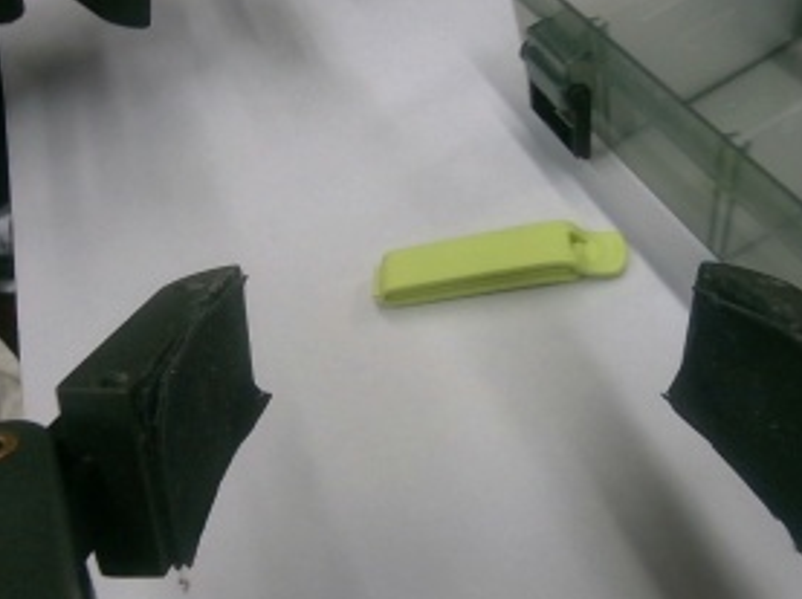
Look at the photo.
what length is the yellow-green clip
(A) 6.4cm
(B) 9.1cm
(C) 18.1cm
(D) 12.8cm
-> A
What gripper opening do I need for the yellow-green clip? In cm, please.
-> 1.4cm
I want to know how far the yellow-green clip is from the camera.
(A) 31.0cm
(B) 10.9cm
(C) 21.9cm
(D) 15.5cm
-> D
